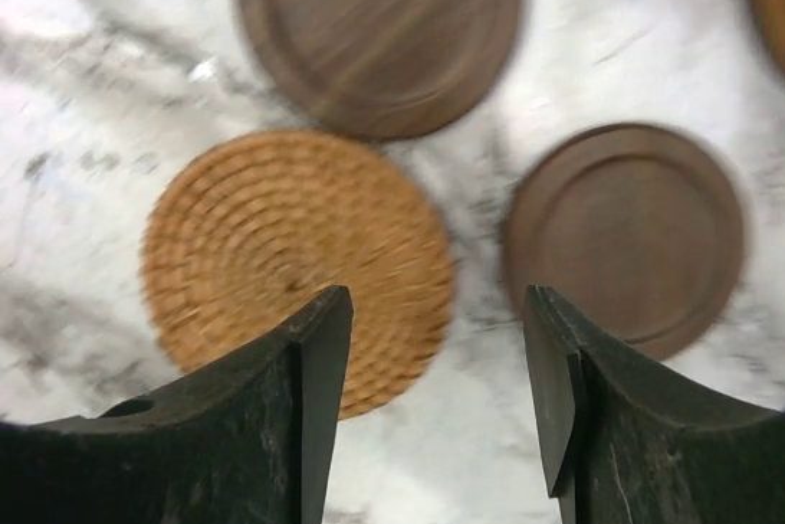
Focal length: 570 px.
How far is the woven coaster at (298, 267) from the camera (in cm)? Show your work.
Physical size ≈ 10.6 cm
Edges: (149, 222), (450, 309)
Size in the image = √((450 - 149)² + (309 - 222)²) = 313 px
Depth = focal length · physical size / size in the image = 570 · 10.6 / 313 = 19.3 cm
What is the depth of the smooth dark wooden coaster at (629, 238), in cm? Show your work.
Physical size ≈ 8.8 cm
Edges: (512, 199), (742, 268)
Size in the image = √((742 - 512)² + (268 - 199)²) = 240 px
Depth = focal length · physical size / size in the image = 570 · 8.8 / 240 = 20.9 cm
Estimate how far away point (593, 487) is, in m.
0.08
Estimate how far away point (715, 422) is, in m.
0.06
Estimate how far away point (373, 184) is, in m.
0.19
